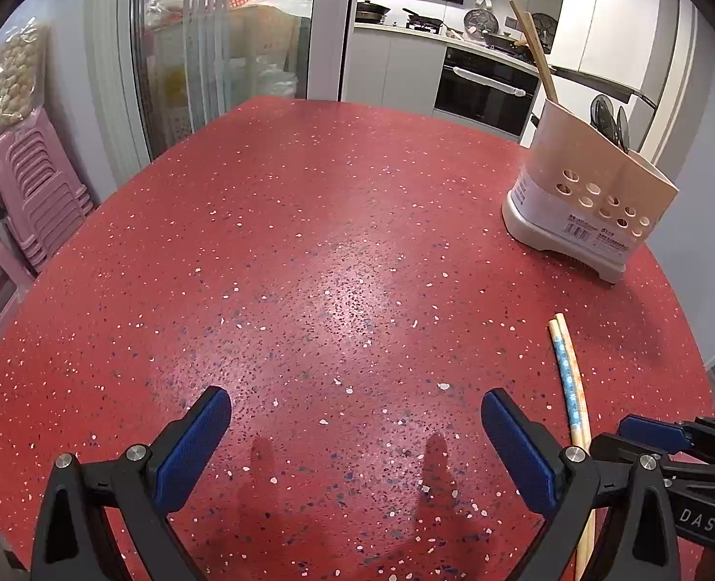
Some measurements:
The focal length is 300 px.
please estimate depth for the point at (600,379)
5.0 in, roughly.
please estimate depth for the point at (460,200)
9.1 in, roughly.
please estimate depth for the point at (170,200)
7.9 in, roughly.
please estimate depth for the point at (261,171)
9.2 in, roughly.
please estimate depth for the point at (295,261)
6.5 in, roughly.
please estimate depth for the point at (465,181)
10.2 in, roughly.
